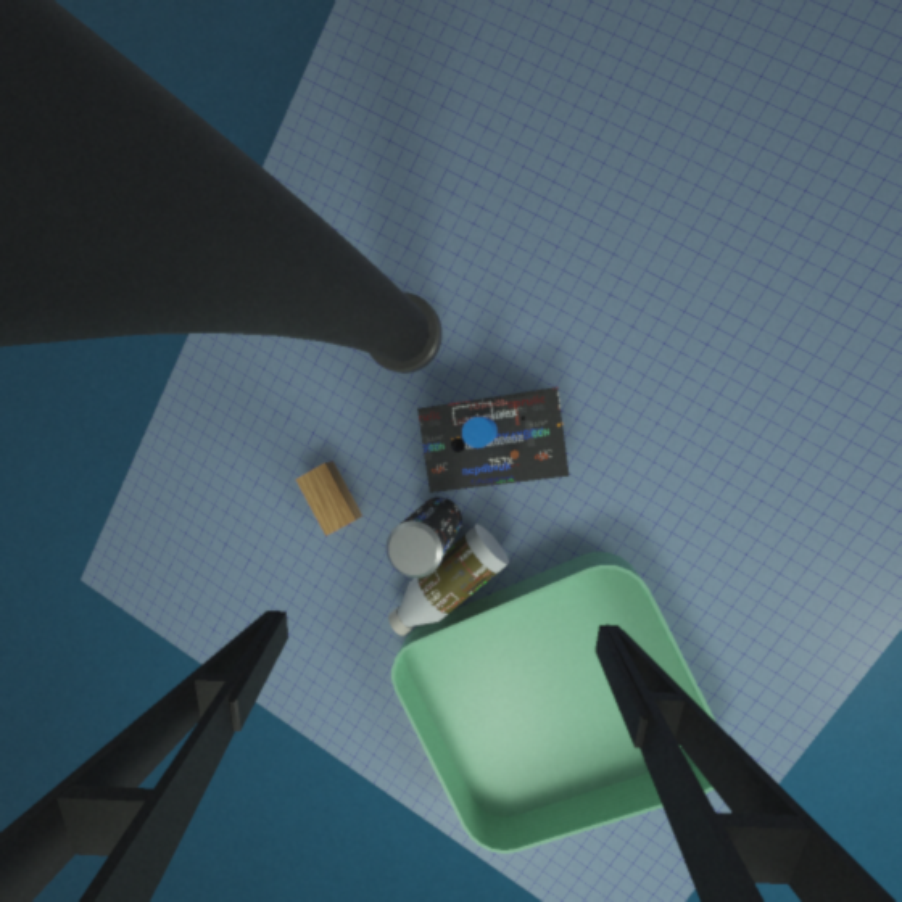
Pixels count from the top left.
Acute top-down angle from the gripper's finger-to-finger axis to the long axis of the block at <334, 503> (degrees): 59°
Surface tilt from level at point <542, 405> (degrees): 0°
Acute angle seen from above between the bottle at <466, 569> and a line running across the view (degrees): 43°
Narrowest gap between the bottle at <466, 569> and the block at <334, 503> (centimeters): 9.7cm
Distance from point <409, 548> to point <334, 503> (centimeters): 16.5cm
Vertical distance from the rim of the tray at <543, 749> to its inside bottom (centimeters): 4.3cm
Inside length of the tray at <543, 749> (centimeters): 29.7cm
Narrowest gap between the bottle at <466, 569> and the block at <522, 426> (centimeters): 4.5cm
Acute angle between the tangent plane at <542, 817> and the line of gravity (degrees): 1°
